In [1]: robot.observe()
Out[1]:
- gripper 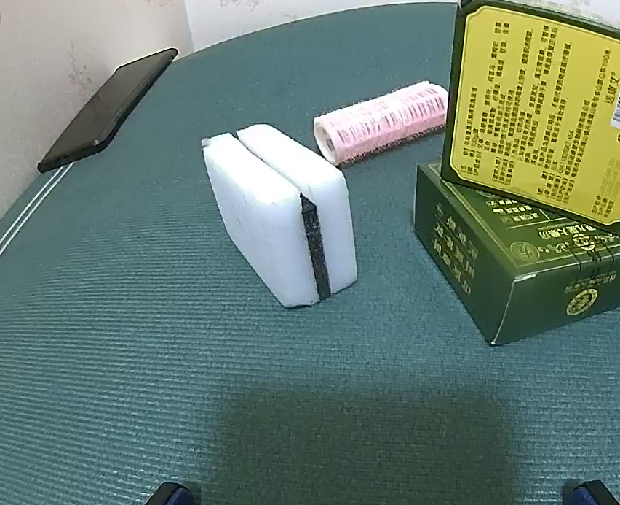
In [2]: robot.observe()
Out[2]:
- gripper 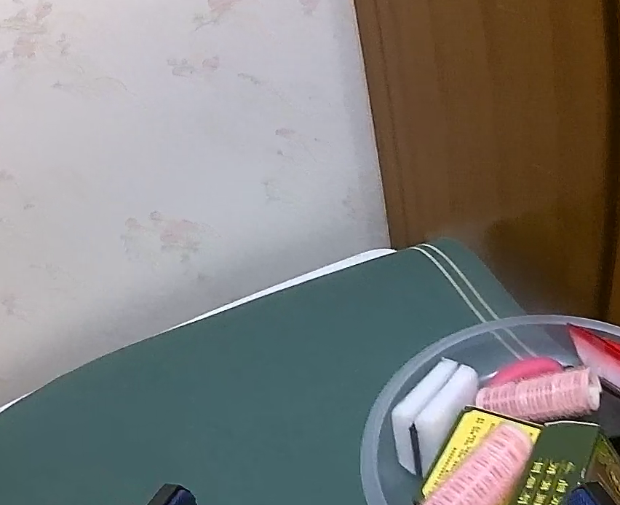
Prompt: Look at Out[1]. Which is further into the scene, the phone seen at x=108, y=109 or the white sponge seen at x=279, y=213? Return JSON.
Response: {"answer": "phone"}

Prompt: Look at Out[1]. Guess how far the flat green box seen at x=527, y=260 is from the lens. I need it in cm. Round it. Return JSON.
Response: {"answer_cm": 11}

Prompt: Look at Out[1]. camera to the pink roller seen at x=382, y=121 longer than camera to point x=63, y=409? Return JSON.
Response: {"answer": true}

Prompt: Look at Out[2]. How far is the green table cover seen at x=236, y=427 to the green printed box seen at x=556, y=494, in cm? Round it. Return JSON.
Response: {"answer_cm": 22}

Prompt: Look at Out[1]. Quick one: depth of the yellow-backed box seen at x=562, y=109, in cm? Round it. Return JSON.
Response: {"answer_cm": 11}

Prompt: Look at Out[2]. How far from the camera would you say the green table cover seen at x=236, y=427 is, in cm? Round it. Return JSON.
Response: {"answer_cm": 30}

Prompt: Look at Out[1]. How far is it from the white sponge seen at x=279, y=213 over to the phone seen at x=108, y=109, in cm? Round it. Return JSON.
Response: {"answer_cm": 29}

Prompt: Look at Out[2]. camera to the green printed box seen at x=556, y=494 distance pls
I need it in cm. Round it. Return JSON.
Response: {"answer_cm": 14}

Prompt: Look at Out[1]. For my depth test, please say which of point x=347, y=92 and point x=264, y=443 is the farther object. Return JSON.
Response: {"answer": "point x=347, y=92"}

